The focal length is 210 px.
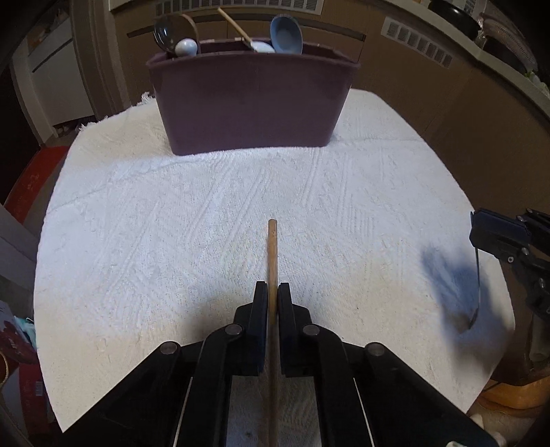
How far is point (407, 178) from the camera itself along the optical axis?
0.223 metres

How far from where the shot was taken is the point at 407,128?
299 millimetres

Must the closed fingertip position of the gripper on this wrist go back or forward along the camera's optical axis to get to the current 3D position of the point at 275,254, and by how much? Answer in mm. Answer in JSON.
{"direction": "forward", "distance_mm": 26}

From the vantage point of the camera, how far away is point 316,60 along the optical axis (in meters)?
0.129

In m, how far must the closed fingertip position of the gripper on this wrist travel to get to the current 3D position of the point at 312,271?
0.038

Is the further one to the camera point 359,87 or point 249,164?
point 359,87

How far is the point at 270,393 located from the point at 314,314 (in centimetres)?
6.4

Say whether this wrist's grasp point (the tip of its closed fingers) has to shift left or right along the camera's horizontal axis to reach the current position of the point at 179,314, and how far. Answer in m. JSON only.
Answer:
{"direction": "left", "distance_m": 0.064}

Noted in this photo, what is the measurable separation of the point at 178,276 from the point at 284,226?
0.296ft

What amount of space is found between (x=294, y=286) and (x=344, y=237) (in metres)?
0.061

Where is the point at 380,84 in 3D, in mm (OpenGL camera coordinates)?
(374, 522, -534)

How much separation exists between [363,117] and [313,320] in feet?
1.011

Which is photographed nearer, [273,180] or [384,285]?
[384,285]

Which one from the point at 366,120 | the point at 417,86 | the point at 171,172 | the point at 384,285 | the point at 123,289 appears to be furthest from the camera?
the point at 417,86

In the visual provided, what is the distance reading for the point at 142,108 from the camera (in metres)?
0.239

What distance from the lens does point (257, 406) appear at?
103 mm

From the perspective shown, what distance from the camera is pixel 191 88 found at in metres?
0.133

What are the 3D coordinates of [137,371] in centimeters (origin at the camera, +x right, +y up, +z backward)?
(-4.7, -4.8, -5.0)

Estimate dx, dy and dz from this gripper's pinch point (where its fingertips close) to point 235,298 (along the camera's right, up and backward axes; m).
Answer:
(-0.026, -0.010, -0.008)

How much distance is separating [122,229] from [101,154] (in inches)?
5.37

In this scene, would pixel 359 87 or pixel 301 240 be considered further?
pixel 359 87

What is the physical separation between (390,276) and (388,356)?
11.4 cm

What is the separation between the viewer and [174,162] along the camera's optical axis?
19.0 cm

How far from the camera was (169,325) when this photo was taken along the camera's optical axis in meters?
0.123

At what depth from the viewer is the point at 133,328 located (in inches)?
4.59

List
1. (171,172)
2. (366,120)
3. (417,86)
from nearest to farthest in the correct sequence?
(171,172)
(366,120)
(417,86)

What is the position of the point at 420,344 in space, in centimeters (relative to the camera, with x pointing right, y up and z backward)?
(12.5, -9.5, -13.1)
